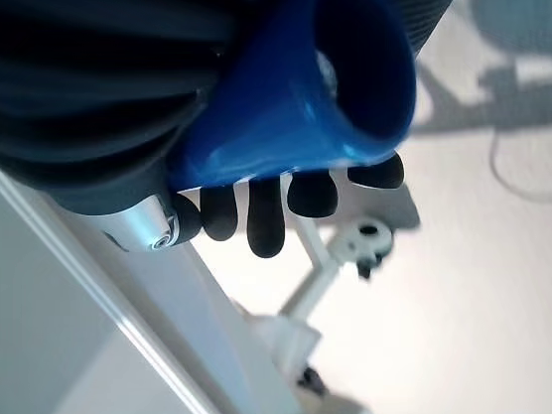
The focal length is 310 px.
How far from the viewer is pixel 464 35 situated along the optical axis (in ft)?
1.50

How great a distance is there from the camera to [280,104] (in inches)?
2.24

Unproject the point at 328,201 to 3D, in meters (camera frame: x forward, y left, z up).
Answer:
(0.145, -0.024, 0.003)

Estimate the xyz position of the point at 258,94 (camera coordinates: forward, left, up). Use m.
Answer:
(0.059, 0.003, 0.021)

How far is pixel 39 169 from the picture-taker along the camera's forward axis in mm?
60

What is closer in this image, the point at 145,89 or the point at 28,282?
the point at 145,89

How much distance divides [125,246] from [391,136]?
0.09 meters

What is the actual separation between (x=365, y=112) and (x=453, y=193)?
586 millimetres

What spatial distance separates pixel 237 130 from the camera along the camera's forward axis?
67 millimetres

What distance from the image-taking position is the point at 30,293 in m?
0.15

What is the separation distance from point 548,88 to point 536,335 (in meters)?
0.48

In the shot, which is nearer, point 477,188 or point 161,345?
point 161,345

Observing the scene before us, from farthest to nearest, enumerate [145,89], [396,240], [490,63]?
[396,240] → [490,63] → [145,89]

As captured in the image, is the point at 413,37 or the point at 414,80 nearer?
the point at 414,80

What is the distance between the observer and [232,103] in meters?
0.07

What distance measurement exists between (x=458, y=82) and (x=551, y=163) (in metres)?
0.18

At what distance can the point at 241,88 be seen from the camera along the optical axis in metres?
0.06

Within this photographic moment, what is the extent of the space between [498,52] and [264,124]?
53.3 centimetres

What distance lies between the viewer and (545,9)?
39.8 cm

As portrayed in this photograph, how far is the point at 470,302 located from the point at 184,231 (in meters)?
0.73

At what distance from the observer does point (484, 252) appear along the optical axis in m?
0.59

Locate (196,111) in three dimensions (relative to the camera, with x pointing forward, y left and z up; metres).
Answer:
(0.068, 0.017, 0.020)

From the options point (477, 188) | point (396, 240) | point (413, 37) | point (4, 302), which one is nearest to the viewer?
point (413, 37)
